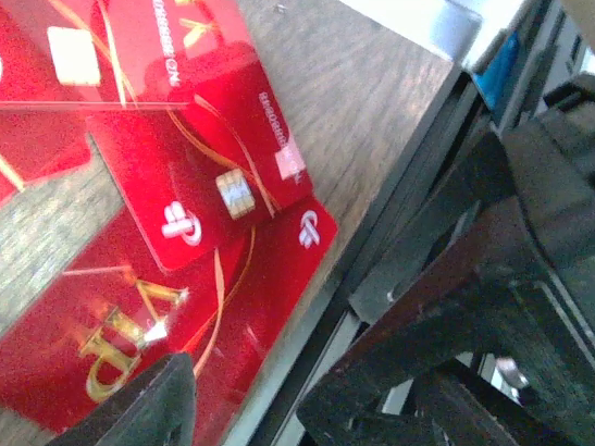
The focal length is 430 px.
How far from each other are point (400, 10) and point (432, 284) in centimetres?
5.0

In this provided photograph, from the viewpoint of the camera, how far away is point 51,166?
87 mm

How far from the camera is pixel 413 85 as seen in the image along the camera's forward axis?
0.581 feet

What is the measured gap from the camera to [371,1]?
0.079 metres

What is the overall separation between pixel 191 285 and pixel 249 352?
0.025 m

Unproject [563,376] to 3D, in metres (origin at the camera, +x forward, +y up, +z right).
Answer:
(0.060, -0.022, 0.038)

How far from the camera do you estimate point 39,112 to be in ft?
0.282

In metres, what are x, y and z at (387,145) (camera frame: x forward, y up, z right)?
(0.161, 0.030, 0.034)

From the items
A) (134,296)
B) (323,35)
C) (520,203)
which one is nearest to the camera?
(520,203)

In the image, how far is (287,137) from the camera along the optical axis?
5.05 inches

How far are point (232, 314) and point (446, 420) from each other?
57 millimetres

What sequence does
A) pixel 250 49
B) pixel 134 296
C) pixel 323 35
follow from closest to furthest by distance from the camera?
1. pixel 134 296
2. pixel 250 49
3. pixel 323 35

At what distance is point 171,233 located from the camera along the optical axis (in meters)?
0.102

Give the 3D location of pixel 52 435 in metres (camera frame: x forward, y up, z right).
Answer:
(0.082, -0.041, -0.048)

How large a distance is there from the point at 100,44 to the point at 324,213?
0.249 ft

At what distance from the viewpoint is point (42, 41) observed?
87mm

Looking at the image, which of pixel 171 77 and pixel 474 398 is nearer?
pixel 474 398

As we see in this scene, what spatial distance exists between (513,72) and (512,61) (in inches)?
0.70

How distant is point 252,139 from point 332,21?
0.199 ft

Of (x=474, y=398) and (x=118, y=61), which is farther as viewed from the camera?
(x=118, y=61)

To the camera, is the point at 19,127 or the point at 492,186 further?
the point at 492,186

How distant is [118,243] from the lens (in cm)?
9.4

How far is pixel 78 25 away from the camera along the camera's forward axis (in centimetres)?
9.2
